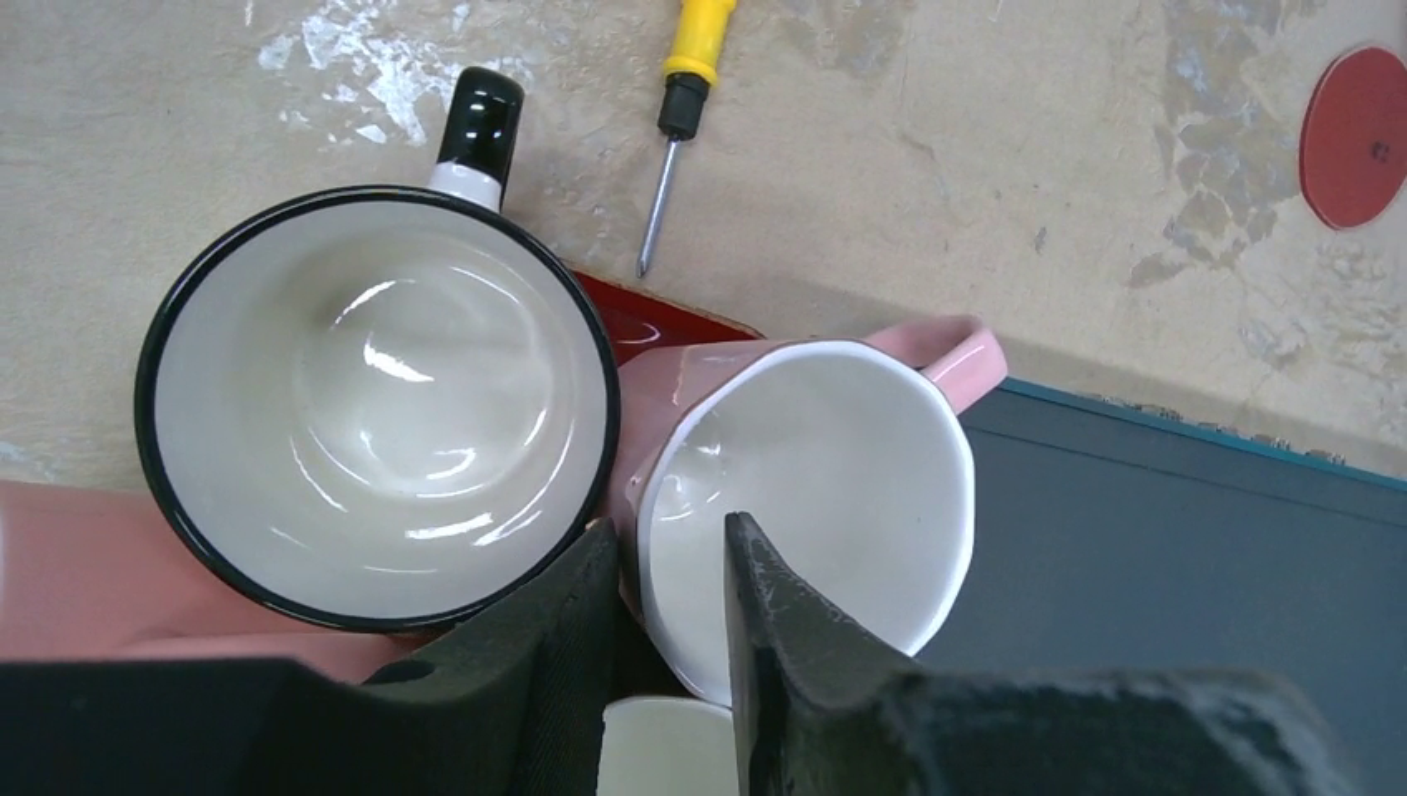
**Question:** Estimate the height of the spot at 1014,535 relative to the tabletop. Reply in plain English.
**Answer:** Its height is 0.043 meters.

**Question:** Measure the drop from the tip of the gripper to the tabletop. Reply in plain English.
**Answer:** The tips are 0.111 meters up.

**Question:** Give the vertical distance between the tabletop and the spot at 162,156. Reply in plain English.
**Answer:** Its height is 0.000 meters.

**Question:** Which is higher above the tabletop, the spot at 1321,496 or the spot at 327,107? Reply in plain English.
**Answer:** It's the spot at 1321,496.

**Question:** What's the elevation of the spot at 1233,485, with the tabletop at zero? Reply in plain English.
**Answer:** Its height is 0.043 meters.

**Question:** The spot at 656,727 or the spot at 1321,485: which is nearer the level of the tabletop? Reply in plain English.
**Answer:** It's the spot at 1321,485.

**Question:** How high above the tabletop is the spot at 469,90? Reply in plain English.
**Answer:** Its height is 0.080 meters.

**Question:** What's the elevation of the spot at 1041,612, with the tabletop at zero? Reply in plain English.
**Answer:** Its height is 0.043 meters.

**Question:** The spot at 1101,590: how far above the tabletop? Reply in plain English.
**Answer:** Its height is 0.042 meters.

